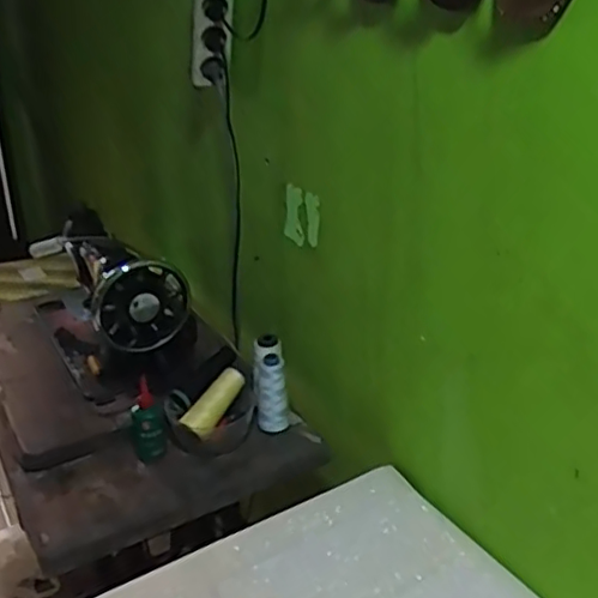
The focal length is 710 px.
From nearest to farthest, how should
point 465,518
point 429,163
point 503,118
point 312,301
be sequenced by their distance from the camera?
1. point 503,118
2. point 429,163
3. point 465,518
4. point 312,301

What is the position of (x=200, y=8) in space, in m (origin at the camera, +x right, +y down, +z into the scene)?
(-0.126, -0.373, 0.899)

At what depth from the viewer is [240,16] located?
0.947 metres

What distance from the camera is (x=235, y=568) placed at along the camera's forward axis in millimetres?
785

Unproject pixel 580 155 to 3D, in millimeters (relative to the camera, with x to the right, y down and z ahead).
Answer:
(227, -116, 562)

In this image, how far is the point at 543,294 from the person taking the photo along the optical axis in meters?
0.650

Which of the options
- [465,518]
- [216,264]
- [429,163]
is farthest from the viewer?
[216,264]

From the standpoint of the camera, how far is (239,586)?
767 millimetres

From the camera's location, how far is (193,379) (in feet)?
3.343

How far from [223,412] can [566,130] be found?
60.5 cm

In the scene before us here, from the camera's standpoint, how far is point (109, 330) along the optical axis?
1.013 m

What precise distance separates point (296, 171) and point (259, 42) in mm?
177

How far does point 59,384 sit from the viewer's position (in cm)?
109.7

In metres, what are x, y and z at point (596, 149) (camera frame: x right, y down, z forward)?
(0.234, -0.118, 0.547)

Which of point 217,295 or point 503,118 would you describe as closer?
point 503,118

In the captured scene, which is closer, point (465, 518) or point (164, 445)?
point (465, 518)

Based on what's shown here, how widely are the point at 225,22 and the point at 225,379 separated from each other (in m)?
0.486

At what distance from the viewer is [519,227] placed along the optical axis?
64.7 centimetres

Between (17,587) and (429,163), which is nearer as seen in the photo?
(429,163)

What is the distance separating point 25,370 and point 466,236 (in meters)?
0.739

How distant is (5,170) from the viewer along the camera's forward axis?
233.0cm

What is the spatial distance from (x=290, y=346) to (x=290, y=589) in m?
0.404

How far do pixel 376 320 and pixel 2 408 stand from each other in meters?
0.587
